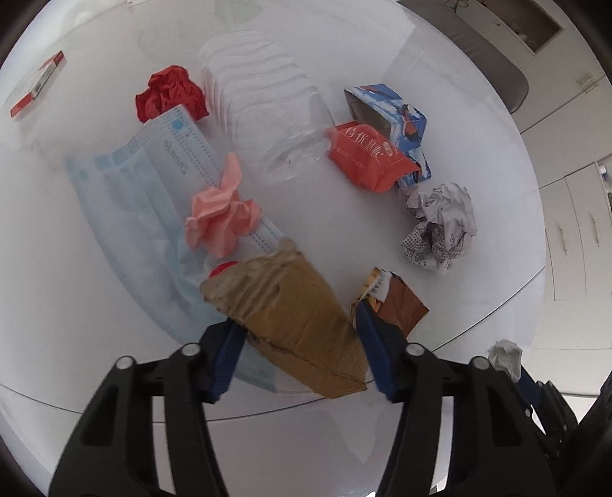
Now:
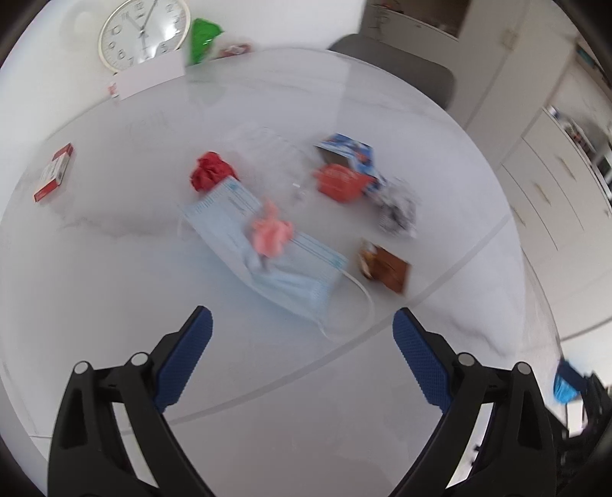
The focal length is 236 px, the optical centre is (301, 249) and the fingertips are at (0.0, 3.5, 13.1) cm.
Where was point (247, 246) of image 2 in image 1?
[176, 226]
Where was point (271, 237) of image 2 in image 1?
[216, 221]
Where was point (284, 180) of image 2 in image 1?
[271, 128]
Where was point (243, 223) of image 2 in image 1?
[180, 187]
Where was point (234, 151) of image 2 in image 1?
[207, 68]
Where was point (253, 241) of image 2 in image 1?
[186, 221]
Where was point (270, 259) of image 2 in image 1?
[209, 256]
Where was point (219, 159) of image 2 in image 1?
[184, 78]
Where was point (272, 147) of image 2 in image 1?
[269, 70]
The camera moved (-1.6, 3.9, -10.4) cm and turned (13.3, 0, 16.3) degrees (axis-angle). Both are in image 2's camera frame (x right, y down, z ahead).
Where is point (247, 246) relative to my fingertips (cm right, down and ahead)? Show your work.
In image 1: (176, 226)
Lens distortion: significant, but it mostly cancels in the depth
With the camera's turn undone = (176, 226) rotated by (-13.3, 0, -16.3) degrees = (180, 317)
Parallax in y = 317 − 246 = 71 px
Pixels from centre = 317 − 249 = 68 px
Depth = (focal length × move down − pixels from centre × move ahead) ÷ parallax = (236 × 3.9 − 68 × (-10.4)) ÷ 71 = (920.4 − (-707.2)) ÷ 71 = 1627.6 ÷ 71 = 22.9 cm
Right of the camera = (x − centre x) × depth ÷ focal length = (247 − 301) × 22.9 ÷ 236 = -5.2 cm
Down from the camera = (y − centre y) × depth ÷ focal length = (246 − 249) × 22.9 ÷ 236 = -0.3 cm
Offset = (right, down, depth) − fingertips = (-5.2, -0.3, 22.9) − (0.0, 3.5, 13.1) = (-5.2, -3.8, 9.8) cm
Between the fingers? no
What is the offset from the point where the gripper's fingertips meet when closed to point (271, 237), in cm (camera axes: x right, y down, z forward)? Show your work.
In image 1: (216, 221)
Lens distortion: small
With the camera's turn undone = (216, 221) rotated by (-13.3, 0, -16.3) degrees = (218, 301)
Parallax in y = 301 − 237 = 64 px
Pixels from centre = 301 − 249 = 52 px
Depth = (focal length × move down − pixels from centre × move ahead) ÷ parallax = (236 × 3.9 − 52 × (-10.4)) ÷ 64 = (920.4 − (-540.8)) ÷ 64 = 1461.2 ÷ 64 = 22.8 cm
Right of the camera = (x − centre x) × depth ÷ focal length = (271 − 301) × 22.8 ÷ 236 = -2.9 cm
Down from the camera = (y − centre y) × depth ÷ focal length = (237 − 249) × 22.8 ÷ 236 = -1.2 cm
Offset = (right, down, depth) − fingertips = (-2.9, -1.2, 22.8) − (0.0, 3.5, 13.1) = (-2.9, -4.7, 9.7) cm
Between the fingers? no
